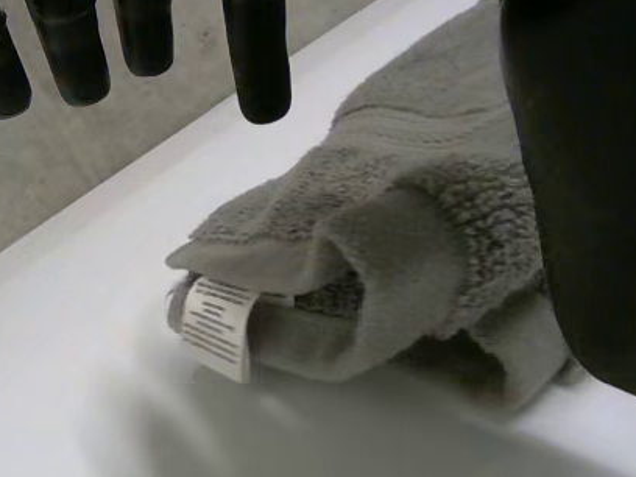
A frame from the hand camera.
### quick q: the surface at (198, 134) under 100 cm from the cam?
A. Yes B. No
A. Yes

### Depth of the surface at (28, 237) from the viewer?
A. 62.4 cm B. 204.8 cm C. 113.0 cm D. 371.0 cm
A. 62.4 cm

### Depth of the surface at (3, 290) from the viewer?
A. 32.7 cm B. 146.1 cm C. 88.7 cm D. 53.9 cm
D. 53.9 cm

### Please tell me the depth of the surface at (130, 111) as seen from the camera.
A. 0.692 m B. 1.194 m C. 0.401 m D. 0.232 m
A. 0.692 m

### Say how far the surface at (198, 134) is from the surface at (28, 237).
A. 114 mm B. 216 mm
B. 216 mm

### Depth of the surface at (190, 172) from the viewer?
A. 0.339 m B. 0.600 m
B. 0.600 m

